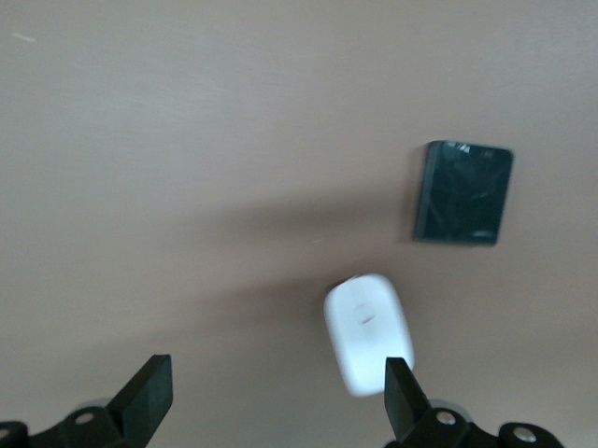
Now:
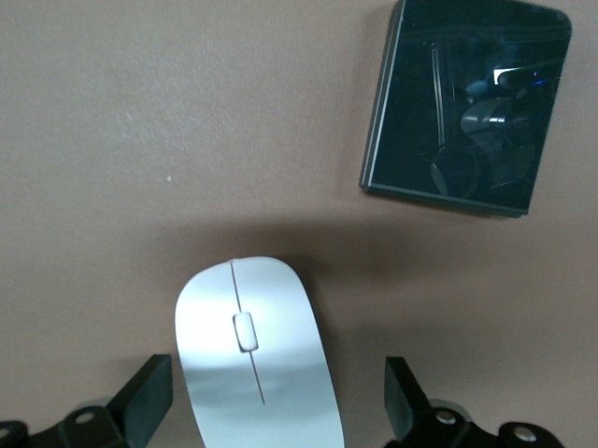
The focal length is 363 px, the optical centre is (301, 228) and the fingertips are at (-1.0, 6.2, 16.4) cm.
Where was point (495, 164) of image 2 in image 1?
[479, 227]
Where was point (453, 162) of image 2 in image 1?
[460, 225]
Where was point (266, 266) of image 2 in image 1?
[377, 279]
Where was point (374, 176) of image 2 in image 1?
[424, 235]
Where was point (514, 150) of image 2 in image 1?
[488, 217]
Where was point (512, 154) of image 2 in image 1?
[487, 222]
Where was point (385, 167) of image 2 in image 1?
[429, 230]
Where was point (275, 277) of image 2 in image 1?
[381, 285]
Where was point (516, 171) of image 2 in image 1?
[488, 227]
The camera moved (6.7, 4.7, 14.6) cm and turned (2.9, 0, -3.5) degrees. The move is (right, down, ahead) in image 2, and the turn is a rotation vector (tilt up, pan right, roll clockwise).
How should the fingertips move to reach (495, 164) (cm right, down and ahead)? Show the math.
In image 1: (479, 227)
Lens distortion: small
Without the rotation = (479, 227) rotated by (-2.9, 0, 3.5) degrees = (479, 256)
Shift in y = 256 - 164 = 92 px
Pixels from centre = 256 - 228 = 28 px
Depth = (focal length × move down - pixels from centre × move ahead) / shift = (363 × 4.7 - 28 × 14.6) / 92 = (1706.1 - 408.8) / 92 = 1297.3 / 92 = 14.1 cm
Right of the camera = (x - centre x) × depth / focal length = (495 - 301) × 14.1 / 363 = 7.5 cm
Down from the camera = (y - centre y) × depth / focal length = (164 - 228) × 14.1 / 363 = -2.5 cm
From the fingertips = (right, down, depth) - fingertips = (7.5, -2.5, 14.1) - (-1.0, 6.2, 16.4) = (8.5, -8.7, -2.3) cm
Between the fingers? no
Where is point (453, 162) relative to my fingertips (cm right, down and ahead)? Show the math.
In image 1: (460, 225)
Lens distortion: small
Without the rotation = (460, 225) rotated by (-2.9, 0, 3.5) degrees = (460, 253)
Shift in y = 253 - 162 = 91 px
Pixels from centre = 253 - 228 = 25 px
Depth = (focal length × move down - pixels from centre × move ahead) / shift = (363 × 4.7 - 25 × 14.6) / 91 = (1706.1 - 365) / 91 = 1341.1 / 91 = 14.7 cm
Right of the camera = (x - centre x) × depth / focal length = (453 - 301) × 14.7 / 363 = 6.2 cm
Down from the camera = (y - centre y) × depth / focal length = (162 - 228) × 14.7 / 363 = -2.7 cm
From the fingertips = (right, down, depth) - fingertips = (6.2, -2.7, 14.7) - (-1.0, 6.2, 16.4) = (7.2, -8.9, -1.7) cm
Between the fingers? no
